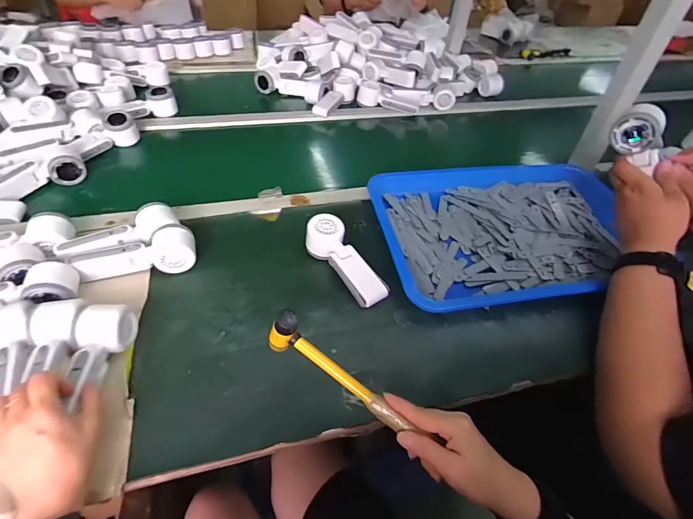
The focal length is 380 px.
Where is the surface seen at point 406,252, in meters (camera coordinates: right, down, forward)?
(0.099, -0.011, 0.618)

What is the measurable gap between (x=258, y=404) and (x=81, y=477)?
0.580 ft

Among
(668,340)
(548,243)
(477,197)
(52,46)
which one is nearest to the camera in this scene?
(668,340)

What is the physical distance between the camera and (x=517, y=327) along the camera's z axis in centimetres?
55.2

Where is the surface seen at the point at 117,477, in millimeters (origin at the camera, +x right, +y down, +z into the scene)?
(-236, 224, 389)

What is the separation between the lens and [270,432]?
0.442 metres

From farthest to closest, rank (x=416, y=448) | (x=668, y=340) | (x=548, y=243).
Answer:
(x=548, y=243) → (x=668, y=340) → (x=416, y=448)

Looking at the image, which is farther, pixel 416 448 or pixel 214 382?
pixel 214 382

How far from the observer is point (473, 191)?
2.487ft

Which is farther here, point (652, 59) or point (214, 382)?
point (652, 59)

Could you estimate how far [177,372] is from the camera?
18.54 inches

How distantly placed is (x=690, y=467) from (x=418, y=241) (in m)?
0.417

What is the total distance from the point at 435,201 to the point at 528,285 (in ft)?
0.786

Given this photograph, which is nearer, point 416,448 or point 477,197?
point 416,448

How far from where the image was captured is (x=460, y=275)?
599mm

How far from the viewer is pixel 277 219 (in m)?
0.677

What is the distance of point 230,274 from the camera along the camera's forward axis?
1.910ft

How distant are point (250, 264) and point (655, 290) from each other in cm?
56.4

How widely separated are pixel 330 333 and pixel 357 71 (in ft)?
2.716

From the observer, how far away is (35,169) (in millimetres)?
685

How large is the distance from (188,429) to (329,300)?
24.3cm

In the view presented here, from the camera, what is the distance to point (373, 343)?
0.519 meters

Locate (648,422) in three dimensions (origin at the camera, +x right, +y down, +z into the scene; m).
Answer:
(0.322, 0.173, 0.403)
